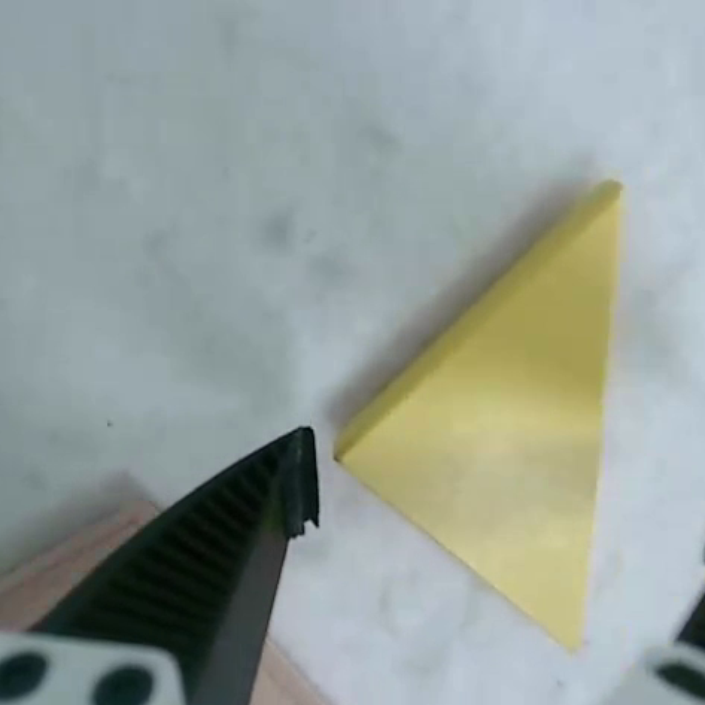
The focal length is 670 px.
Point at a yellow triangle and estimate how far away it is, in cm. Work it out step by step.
Location: (480, 443)
Edges: (382, 393), (601, 416)
Size in the image = √((601 - 382)² + (416 - 393)²) = 220 px
Actual size ≈ 4.5 cm
Depth = focal length · actual size / size in the image = 670 · 4.5 / 220 = 13.7 cm
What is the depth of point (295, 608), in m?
0.16
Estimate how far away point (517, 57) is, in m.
0.12
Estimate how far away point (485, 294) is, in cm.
13.0
